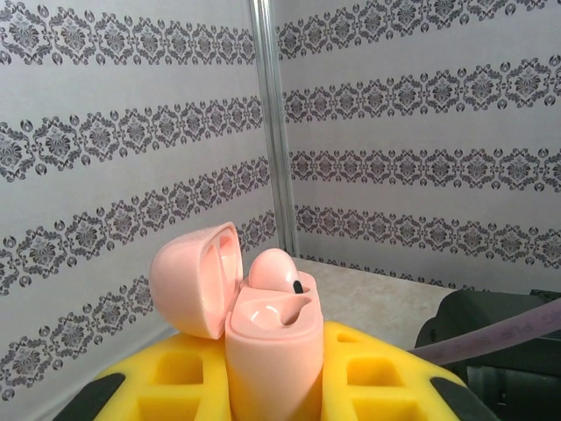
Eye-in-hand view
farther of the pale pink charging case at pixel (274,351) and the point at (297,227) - the point at (297,227)
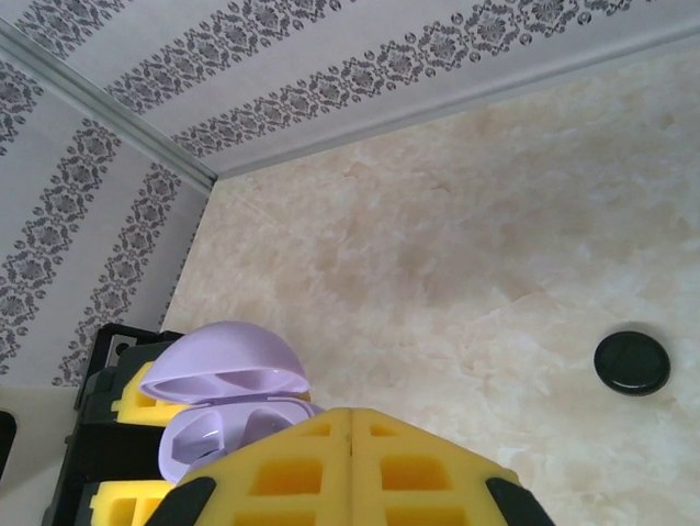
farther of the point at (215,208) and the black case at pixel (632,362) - the point at (215,208)
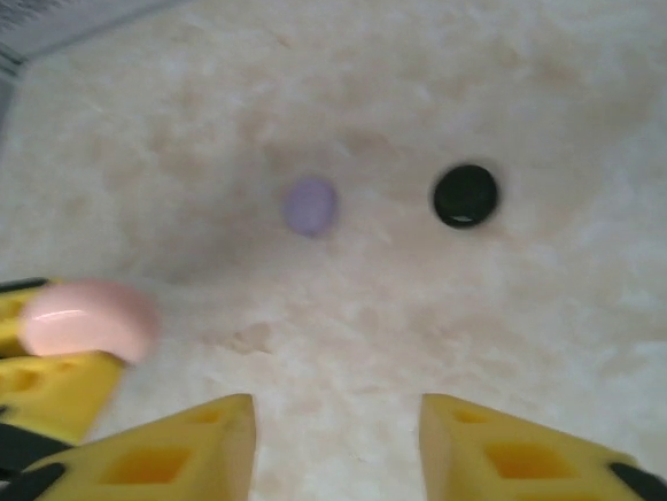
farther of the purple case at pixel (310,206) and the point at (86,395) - the purple case at pixel (310,206)
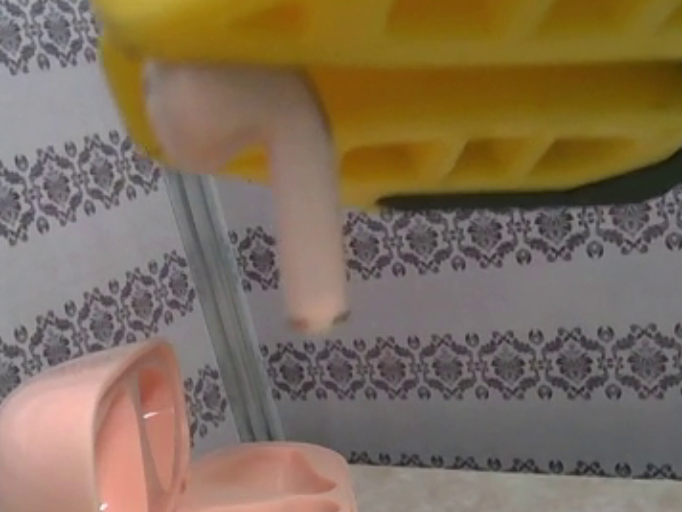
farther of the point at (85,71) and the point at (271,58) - the point at (85,71)
